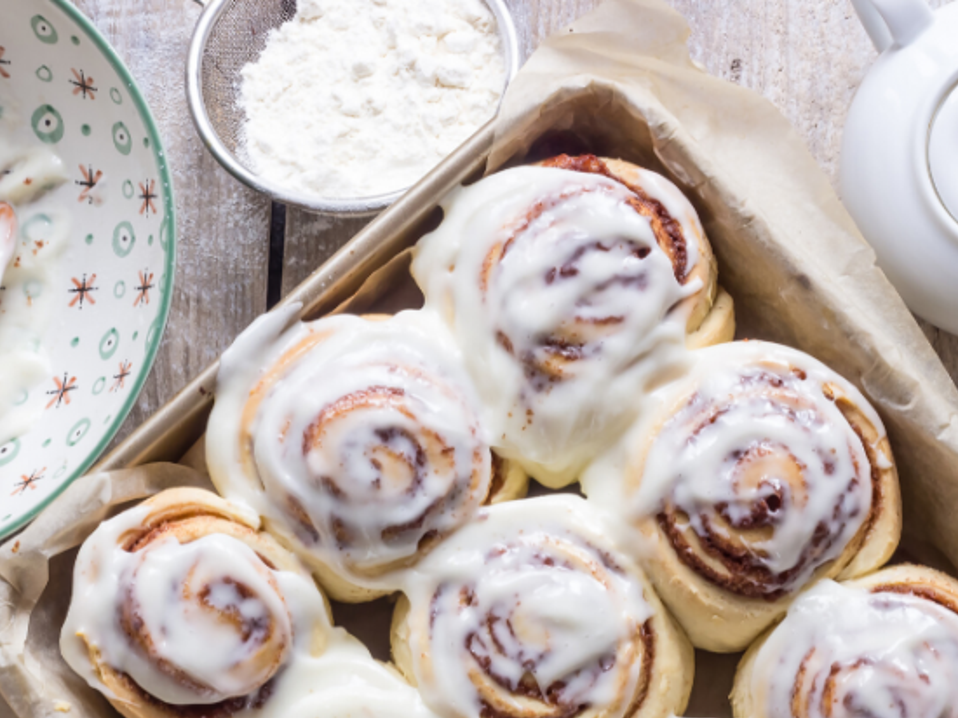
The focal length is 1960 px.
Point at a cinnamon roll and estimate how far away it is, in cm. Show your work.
Location: (572, 300)
Edges: (547, 485), (593, 157)
Size in the image = sqrt((593 - 547)^2 + (485 - 157)^2) = 331 px
Actual size: about 9.4 cm
Distance = focal length * actual size / size in the image = 1960 * 9.4 / 331 = 55.7 cm
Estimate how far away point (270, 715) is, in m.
0.564
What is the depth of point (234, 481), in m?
0.567
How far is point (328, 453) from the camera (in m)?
0.552
